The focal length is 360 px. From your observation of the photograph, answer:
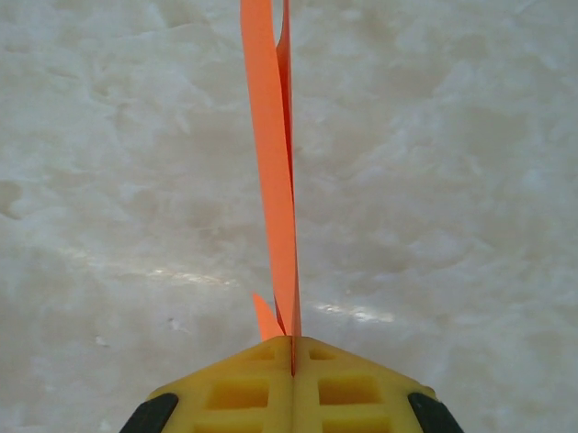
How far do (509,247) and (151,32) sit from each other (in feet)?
1.081

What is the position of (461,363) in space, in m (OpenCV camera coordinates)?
(0.126, 0.108, 0.262)

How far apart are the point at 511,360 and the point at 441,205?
0.126m

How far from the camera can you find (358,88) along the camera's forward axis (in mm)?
292

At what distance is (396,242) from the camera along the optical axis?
0.273 meters

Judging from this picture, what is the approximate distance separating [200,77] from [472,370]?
30.2cm

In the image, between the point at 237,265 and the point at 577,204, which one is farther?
the point at 577,204

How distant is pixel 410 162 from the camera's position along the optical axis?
28.5 centimetres

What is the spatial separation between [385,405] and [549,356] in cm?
28.4

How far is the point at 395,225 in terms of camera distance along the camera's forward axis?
0.904ft

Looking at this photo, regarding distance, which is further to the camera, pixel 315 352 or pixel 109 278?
pixel 109 278

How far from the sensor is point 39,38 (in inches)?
10.94

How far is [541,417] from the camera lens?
0.260 m

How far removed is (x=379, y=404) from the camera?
0.200 ft

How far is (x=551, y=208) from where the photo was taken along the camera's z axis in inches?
11.35

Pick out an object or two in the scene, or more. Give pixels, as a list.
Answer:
- paper plane (274, 179)

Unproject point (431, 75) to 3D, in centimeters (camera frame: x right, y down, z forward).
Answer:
(11.8, -11.7, 30.0)

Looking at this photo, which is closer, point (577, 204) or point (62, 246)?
point (62, 246)
